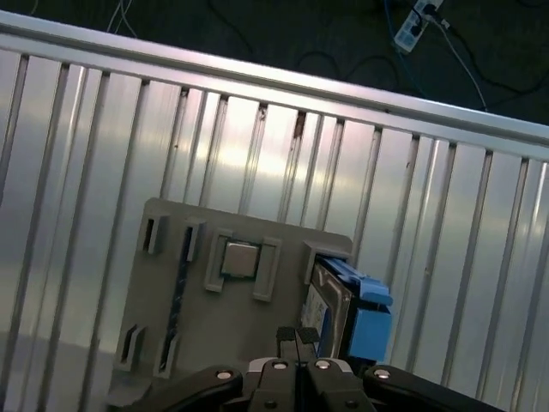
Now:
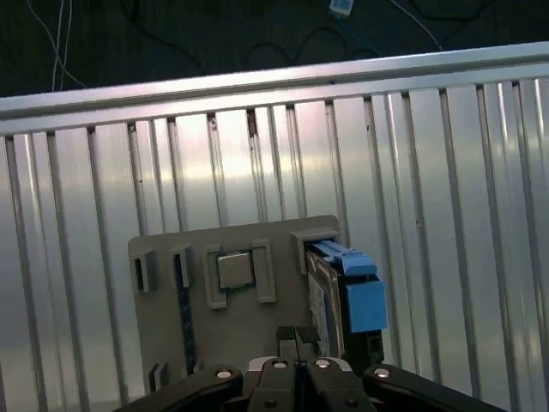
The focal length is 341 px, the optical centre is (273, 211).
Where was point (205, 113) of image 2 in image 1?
[258, 102]
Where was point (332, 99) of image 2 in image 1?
[382, 127]
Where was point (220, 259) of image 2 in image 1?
[229, 245]
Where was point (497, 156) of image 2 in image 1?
[520, 235]
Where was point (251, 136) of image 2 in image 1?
[295, 137]
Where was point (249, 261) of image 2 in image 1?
[256, 255]
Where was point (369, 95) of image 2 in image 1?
[418, 135]
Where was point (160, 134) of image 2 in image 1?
[210, 108]
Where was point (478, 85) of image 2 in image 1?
[524, 158]
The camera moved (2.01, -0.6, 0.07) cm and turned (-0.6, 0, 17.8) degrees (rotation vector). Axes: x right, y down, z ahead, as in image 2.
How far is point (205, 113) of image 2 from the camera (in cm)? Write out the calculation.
Same point in image 1: (258, 102)
Lens distortion: small
With the camera's turn undone = (258, 102) rotated by (0.6, 0, -17.8) degrees = (225, 108)
Disparity in x = 225 - 205 = 20 px
Pixels from centre = 225 - 273 = -48 px
Depth = (focal length × move right - pixels from centre × move ahead) / disparity = (341 × 2.01 - (-48) × 0.07) / 20 = (685.41 - (-3.36)) / 20 = 688.77 / 20 = 34.4 cm
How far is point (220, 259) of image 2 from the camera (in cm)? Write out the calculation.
Same point in image 1: (229, 245)
Lens distortion: small
With the camera's turn undone = (229, 245) rotated by (0.6, 0, -17.8) degrees = (241, 253)
Disparity in x = 241 - 220 = 21 px
Pixels from centre = 241 - 273 = -32 px
Depth = (focal length × move right - pixels from centre × move ahead) / disparity = (341 × 2.01 - (-32) × 0.07) / 21 = (685.41 - (-2.24)) / 21 = 687.65 / 21 = 32.7 cm
